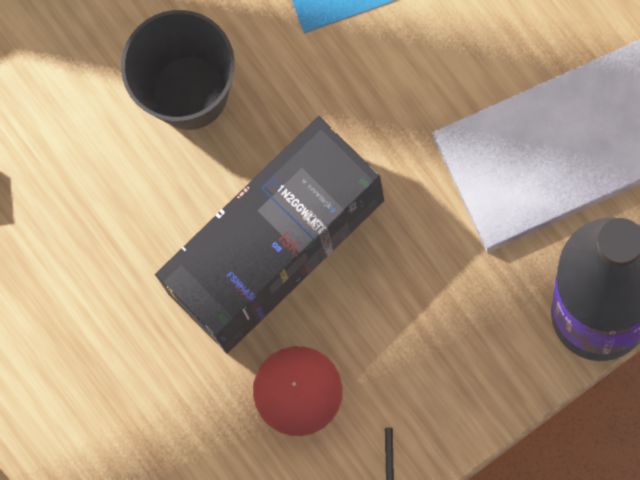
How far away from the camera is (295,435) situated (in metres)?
2.028

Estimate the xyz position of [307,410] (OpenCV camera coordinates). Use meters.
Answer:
(-0.009, 0.128, 2.004)

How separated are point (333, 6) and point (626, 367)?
2.516 ft

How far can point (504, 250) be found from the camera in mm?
2077

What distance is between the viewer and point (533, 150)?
2069mm

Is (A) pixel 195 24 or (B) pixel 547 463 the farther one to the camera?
(B) pixel 547 463

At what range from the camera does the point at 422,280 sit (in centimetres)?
207.6

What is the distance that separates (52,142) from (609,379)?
0.841 meters

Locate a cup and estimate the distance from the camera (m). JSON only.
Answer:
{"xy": [179, 68], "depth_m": 2.115}

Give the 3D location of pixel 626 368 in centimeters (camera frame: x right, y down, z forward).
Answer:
(31.5, 13.2, 274.8)

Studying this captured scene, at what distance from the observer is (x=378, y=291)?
2.076 meters

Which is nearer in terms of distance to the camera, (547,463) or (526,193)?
(526,193)

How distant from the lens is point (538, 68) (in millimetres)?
2102

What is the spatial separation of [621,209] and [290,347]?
281 mm

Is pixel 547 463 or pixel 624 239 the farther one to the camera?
pixel 547 463

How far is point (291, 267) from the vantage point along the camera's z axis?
6.576ft

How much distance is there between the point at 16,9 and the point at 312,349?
0.372 metres

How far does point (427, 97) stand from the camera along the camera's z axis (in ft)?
6.899
